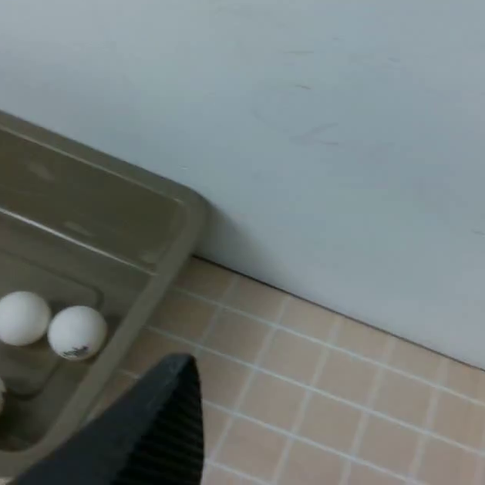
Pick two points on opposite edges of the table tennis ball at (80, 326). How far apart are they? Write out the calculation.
True size ≈ 3.8 cm
Opposite edges: (65, 357), (90, 307)
Apparent size = √((90 − 65)² + (357 − 307)²) = 56 px
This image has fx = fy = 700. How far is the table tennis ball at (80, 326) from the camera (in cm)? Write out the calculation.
Distance = focal length × true size ÷ apparent size = 700 × 3.8 ÷ 56 = 47.5 cm
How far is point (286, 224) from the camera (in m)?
0.52
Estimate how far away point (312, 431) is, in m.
0.53
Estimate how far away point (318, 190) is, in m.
0.47
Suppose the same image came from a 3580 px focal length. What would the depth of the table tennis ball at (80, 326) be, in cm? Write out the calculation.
Distance = focal length × true size ÷ apparent size = 3580 × 3.8 ÷ 56 = 242.9 cm
